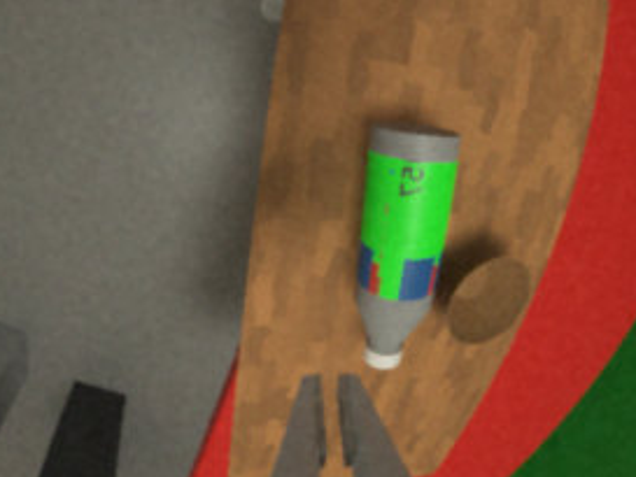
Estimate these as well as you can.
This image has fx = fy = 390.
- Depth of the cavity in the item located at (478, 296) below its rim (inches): 1.3
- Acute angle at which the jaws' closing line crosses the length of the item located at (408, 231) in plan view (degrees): 88
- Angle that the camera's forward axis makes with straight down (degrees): 27
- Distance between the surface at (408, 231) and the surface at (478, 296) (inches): 5.6
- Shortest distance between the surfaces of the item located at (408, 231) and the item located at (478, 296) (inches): 0.6
